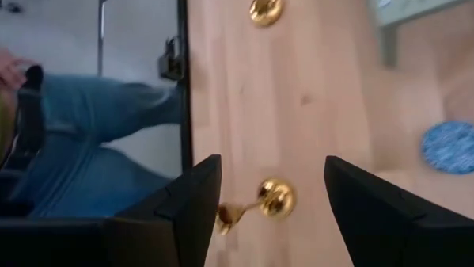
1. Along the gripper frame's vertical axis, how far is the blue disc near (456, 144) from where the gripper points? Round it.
7cm down.
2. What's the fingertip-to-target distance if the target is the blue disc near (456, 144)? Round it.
Roughly 28cm.
